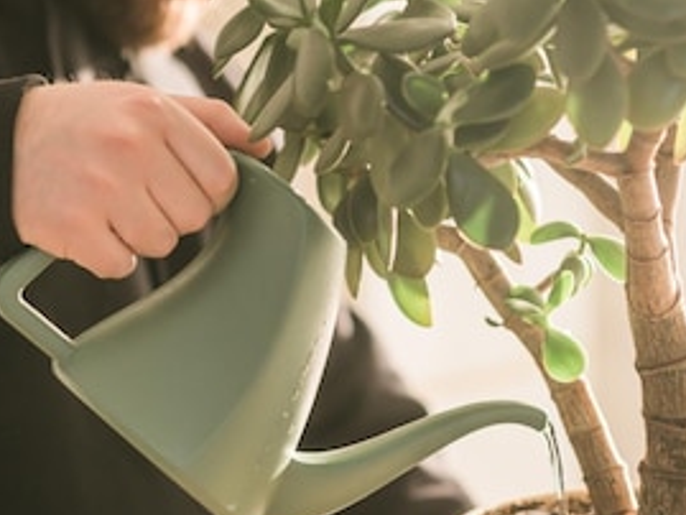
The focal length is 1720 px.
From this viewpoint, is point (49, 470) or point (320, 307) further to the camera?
point (49, 470)

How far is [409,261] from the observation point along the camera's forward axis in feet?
2.66

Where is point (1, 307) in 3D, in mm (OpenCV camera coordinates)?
(-150, 22, 749)

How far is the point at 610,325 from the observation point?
2.41 metres

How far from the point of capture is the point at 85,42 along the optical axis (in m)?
1.48

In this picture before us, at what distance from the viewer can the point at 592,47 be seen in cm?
67

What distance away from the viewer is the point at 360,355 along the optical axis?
143cm

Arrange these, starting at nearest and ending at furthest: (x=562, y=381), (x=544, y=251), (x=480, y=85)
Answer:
1. (x=480, y=85)
2. (x=562, y=381)
3. (x=544, y=251)

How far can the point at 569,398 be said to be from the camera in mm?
884

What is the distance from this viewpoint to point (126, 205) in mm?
768

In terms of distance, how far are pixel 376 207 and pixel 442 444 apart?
114mm

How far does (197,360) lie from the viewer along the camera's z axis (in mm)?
730

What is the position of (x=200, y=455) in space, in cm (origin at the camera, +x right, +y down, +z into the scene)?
(-6, 8, 72)

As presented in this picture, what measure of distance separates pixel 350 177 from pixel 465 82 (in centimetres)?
9

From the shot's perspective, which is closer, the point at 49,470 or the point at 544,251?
the point at 49,470

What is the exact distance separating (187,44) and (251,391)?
3.08 feet

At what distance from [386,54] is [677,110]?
0.43 ft

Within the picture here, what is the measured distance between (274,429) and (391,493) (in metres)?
0.62

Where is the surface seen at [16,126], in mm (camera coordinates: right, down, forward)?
(-155, -63, 815)

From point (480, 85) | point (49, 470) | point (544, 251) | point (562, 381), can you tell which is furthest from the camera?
point (544, 251)

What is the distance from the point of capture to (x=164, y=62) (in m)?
1.57

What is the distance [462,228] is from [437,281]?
55.5 inches

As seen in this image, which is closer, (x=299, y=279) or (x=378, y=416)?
(x=299, y=279)
